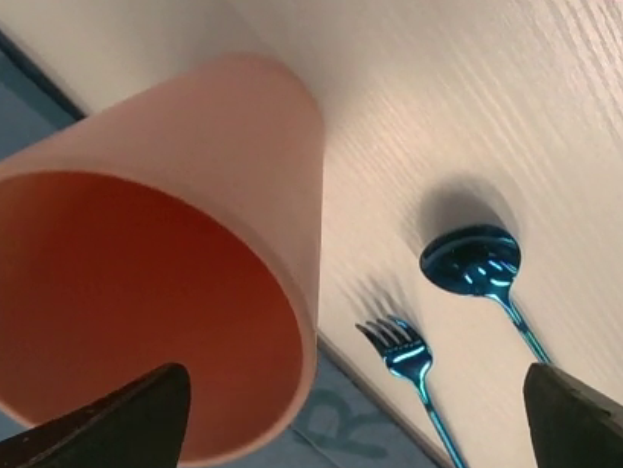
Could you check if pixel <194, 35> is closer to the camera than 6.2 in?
No.
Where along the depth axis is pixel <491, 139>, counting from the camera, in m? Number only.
0.229
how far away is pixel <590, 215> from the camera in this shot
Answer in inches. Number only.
9.4
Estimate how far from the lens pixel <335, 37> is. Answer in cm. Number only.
21.9
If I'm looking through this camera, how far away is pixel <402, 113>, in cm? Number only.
22.9
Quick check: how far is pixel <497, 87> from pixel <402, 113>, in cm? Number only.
3.6
